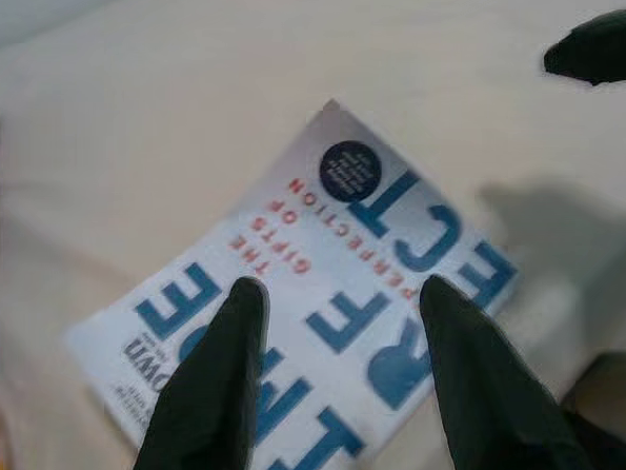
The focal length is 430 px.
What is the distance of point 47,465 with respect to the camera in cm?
22.1

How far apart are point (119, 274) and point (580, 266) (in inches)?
11.15

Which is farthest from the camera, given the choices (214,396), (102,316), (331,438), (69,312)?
(69,312)

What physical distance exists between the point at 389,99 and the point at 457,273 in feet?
0.595

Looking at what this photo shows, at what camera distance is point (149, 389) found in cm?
21.0

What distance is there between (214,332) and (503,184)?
0.764ft

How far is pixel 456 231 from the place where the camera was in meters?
0.229

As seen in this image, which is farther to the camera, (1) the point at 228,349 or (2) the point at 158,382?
(2) the point at 158,382

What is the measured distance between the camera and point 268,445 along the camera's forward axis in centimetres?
19.3

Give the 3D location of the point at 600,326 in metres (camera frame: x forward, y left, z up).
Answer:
(0.227, -0.151, -0.048)

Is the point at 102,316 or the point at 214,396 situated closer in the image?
the point at 214,396

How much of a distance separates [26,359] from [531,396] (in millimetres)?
303

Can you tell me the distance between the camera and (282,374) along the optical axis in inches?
8.18

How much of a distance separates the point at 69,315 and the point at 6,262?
0.342 ft

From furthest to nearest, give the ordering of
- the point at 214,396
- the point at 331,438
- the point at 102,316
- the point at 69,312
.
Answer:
the point at 69,312, the point at 102,316, the point at 331,438, the point at 214,396

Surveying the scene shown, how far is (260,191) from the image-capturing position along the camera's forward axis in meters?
0.255

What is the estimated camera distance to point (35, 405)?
0.247 metres

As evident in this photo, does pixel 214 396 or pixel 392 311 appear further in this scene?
pixel 392 311

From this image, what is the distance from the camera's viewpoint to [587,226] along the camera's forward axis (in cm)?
23.7

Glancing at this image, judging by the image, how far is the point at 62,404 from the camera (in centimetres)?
24.1

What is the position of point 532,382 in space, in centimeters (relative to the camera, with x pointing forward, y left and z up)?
(6.9, -3.5, -2.3)

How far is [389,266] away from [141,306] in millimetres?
137

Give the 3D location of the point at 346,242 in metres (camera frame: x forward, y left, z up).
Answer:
(0.233, -0.018, -0.004)
